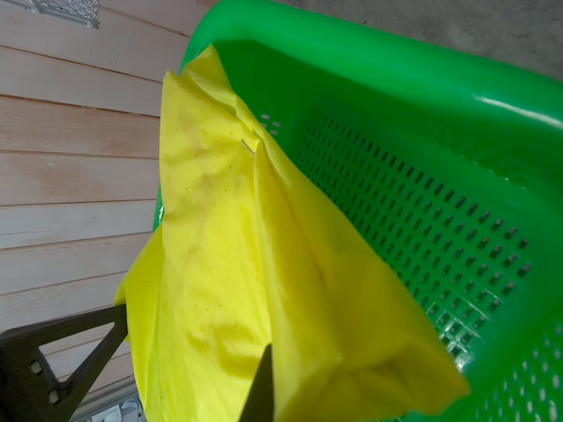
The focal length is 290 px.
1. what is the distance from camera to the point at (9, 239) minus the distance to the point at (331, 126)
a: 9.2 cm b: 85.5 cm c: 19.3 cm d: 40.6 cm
c
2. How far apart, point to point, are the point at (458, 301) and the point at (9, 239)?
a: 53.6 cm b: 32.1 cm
a
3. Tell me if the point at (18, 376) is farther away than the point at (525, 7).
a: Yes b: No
a
